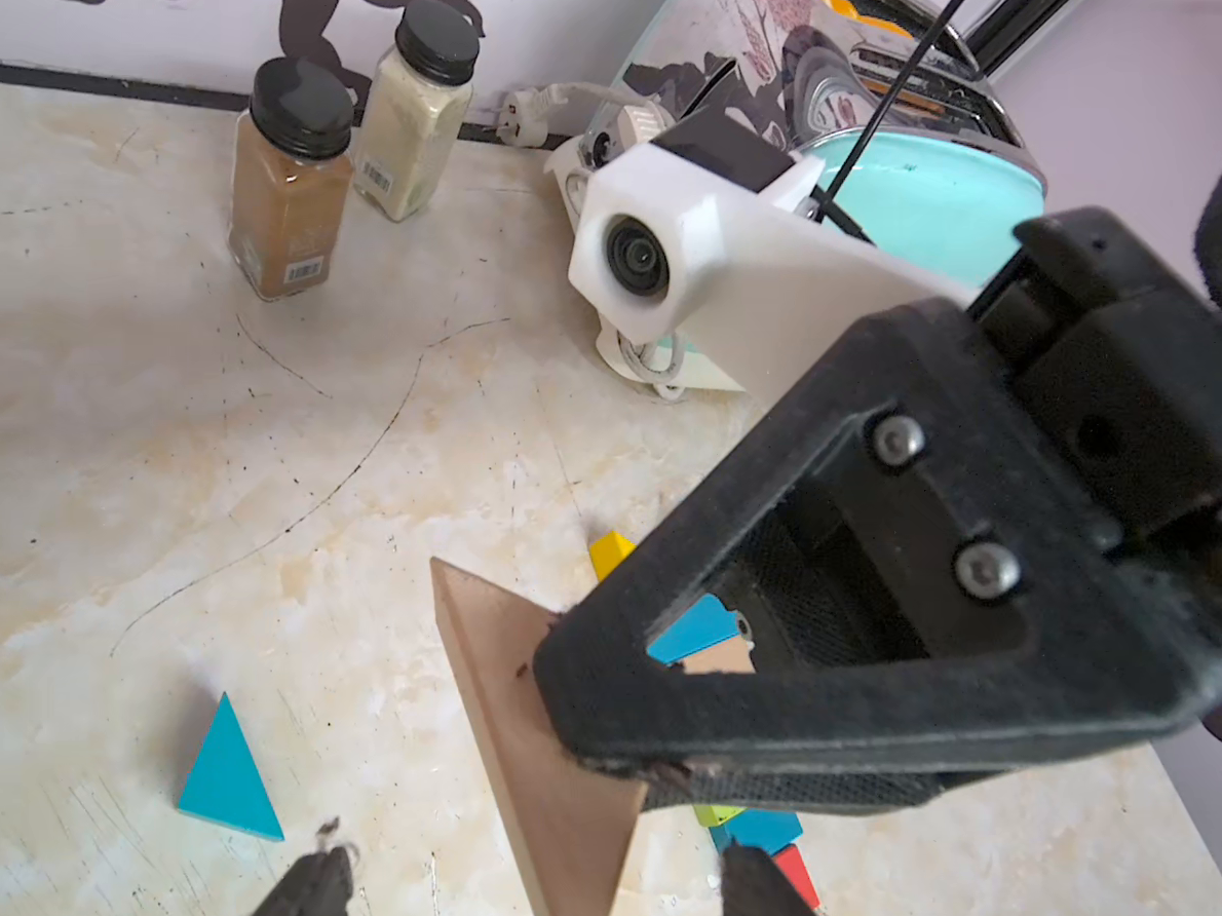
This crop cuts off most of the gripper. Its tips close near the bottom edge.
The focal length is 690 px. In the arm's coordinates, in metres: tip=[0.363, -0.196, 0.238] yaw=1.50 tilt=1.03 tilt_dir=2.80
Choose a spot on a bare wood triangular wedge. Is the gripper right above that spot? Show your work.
Bare wood triangular wedge: at (543, 765)
Spot straight below the gripper: (521, 891)
Offset right in the picture ≈ -0.003 m
Offset up in the picture ≈ 0.014 m
Picture right, in the arm's axes = (cos(yaw), sin(yaw)) = (cos(1.50), sin(1.50)) = (0.071, 0.997)
Picture up, in the arm's axes = (-sin(yaw), cos(yaw)) = (-0.997, 0.071)
Move = offset right × picture right + offset up × picture up = -0.003 × (0.071, 0.997) + 0.014 × (-0.997, 0.071) = (-0.014, -0.002) m
Target = tip + move = (0.363, -0.196) + (-0.014, -0.002) = (0.349, -0.198) m
Distance to move = √((-0.014)² + (-0.002)²) = 0.014 m
Lined up (within 0.02 m)? 0.014 < 0.02, so yes
